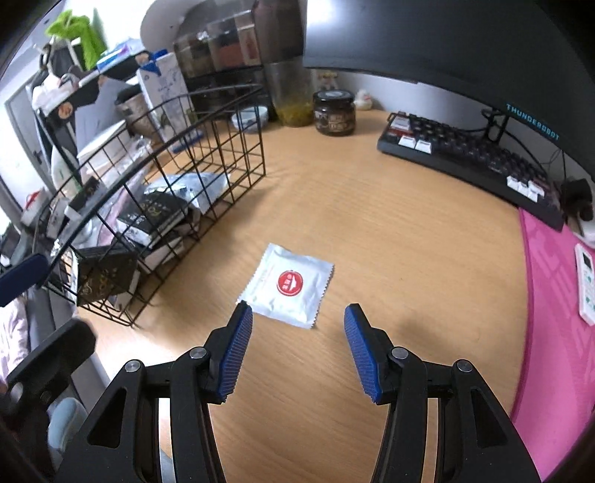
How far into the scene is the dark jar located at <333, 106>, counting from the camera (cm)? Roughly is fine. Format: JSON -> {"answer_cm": 29}
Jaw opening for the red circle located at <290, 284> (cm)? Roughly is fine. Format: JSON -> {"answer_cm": 2}
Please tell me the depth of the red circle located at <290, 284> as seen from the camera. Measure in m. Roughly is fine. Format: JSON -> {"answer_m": 0.19}
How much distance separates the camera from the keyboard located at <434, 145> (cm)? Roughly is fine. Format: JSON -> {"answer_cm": 25}
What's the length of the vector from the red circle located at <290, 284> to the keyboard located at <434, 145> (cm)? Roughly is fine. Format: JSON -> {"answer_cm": 27}
